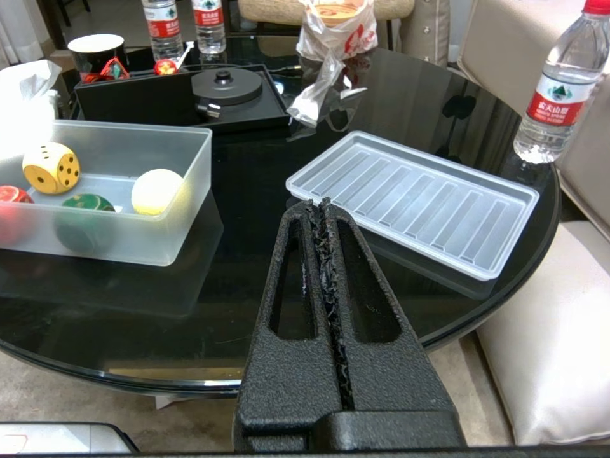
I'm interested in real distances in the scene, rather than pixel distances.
Going straight from the spot at pixel <526, 93> to the spot at pixel <457, 19> covers 96.9 centimetres.
The distance from the spot at pixel <567, 90> to the spot at pixel <420, 223> is 25.3 centimetres.
Going straight from the spot at pixel <578, 146> to the spot at pixel <31, 55> covers 238.9 centimetres.
